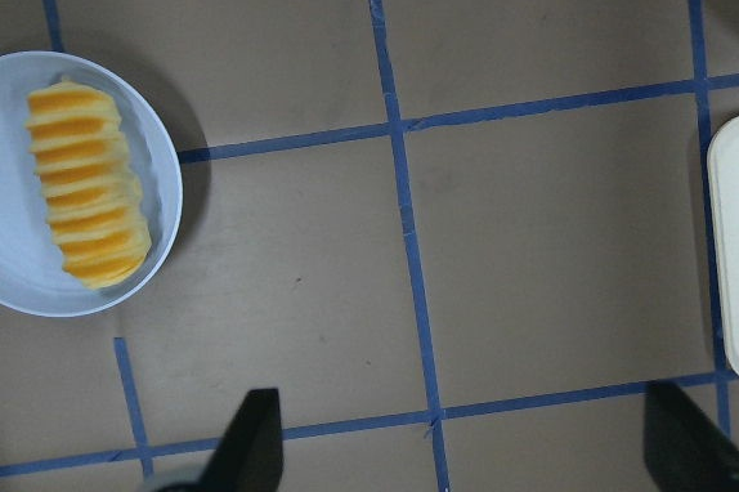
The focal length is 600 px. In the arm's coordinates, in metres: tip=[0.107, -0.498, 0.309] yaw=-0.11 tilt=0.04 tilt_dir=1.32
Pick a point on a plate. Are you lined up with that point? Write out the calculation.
Plate: at (159, 165)
Going straight down, the gripper lands at: (429, 227)
Error right in the picture ≈ -0.209 m
Error up in the picture ≈ 0.054 m
Picture right, in the arm's axes = (cos(yaw), sin(yaw)) = (cos(-0.11), sin(-0.11)) = (0.994, -0.110)
Picture up, in the arm's axes = (-sin(yaw), cos(yaw)) = (0.110, 0.994)
Move = error right × picture right + error up × picture up = -0.209 × (0.994, -0.110) + 0.054 × (0.110, 0.994) = (-0.202, 0.077) m
Goal = tip + move = (0.107, -0.498) + (-0.202, 0.077) = (-0.095, -0.421) m
Distance to move = √((-0.202)² + 0.077²) = 0.216 m
Lined up (within 0.02 m)? 0.216 ≥ 0.02, so no
